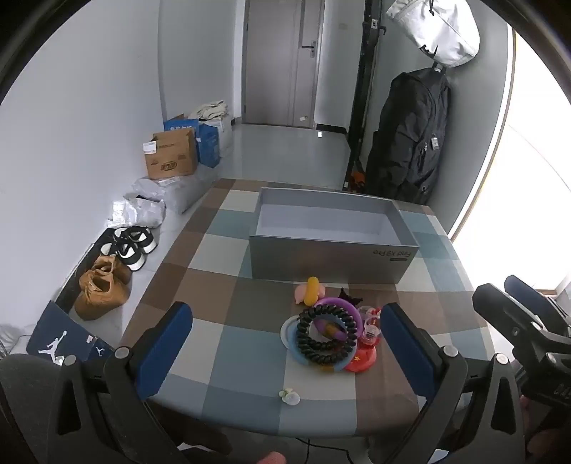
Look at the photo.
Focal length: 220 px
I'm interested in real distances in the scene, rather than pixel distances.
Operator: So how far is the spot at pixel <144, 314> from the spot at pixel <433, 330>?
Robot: 32 centimetres
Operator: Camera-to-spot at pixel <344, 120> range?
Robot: 214 centimetres
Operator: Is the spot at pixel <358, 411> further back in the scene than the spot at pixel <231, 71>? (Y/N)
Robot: N
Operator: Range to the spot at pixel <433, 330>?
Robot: 20 centimetres
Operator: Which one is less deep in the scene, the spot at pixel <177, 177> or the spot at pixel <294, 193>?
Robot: the spot at pixel <294, 193>
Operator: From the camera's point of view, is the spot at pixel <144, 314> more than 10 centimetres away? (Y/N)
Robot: Y
